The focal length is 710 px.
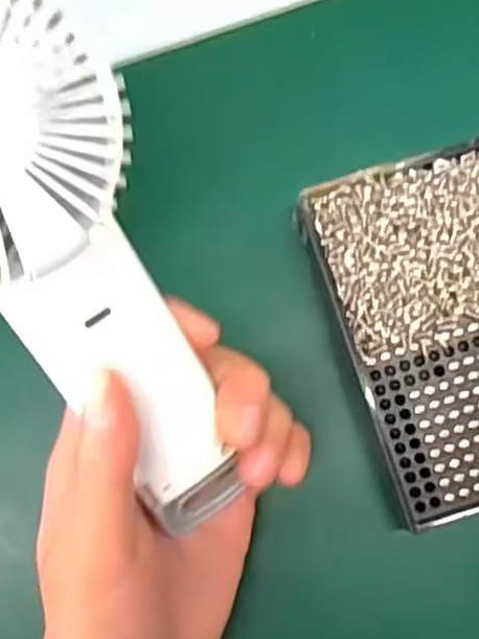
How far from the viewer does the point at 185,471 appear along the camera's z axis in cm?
22.5

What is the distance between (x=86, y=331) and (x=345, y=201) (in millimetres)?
129

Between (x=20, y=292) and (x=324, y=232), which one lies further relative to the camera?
(x=324, y=232)

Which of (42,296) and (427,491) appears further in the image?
(427,491)

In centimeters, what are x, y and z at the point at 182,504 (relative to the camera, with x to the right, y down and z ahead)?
(-1.9, 6.3, 23.4)

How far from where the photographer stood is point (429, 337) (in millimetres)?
278

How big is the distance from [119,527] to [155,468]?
0.090 ft

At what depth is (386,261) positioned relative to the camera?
0.276 metres

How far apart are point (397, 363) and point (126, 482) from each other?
12.7 cm

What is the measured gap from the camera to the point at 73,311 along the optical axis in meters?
0.195

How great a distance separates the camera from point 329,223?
0.281 metres

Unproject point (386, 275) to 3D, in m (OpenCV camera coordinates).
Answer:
(0.057, -0.017, 0.276)

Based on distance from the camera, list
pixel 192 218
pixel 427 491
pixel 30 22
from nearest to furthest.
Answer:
pixel 30 22
pixel 427 491
pixel 192 218

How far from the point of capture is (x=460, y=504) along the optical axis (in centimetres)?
26.9

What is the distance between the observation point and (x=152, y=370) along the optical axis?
0.708ft

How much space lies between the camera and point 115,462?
0.196 m

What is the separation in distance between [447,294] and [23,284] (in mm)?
164

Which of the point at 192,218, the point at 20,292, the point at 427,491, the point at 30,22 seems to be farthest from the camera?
the point at 192,218

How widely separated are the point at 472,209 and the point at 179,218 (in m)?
0.118

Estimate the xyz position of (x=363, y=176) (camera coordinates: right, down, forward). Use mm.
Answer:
(48, -55, 281)

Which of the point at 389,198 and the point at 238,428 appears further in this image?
the point at 389,198

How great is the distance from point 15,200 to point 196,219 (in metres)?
0.137

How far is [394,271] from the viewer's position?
0.276 meters
